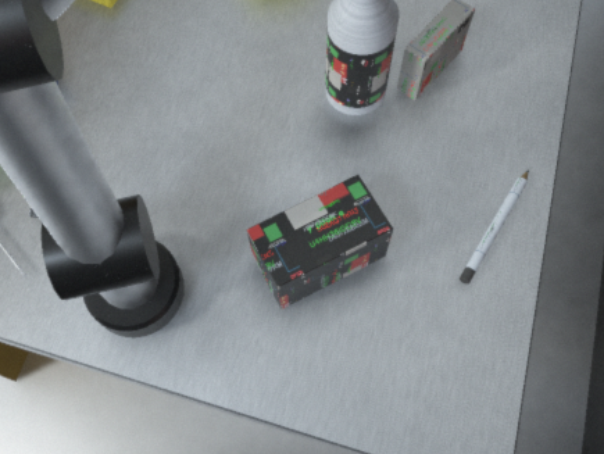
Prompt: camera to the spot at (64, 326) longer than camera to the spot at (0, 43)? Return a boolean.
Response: True

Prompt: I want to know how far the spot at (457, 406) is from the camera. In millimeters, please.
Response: About 646mm

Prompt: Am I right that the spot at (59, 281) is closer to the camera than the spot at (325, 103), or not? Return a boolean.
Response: True

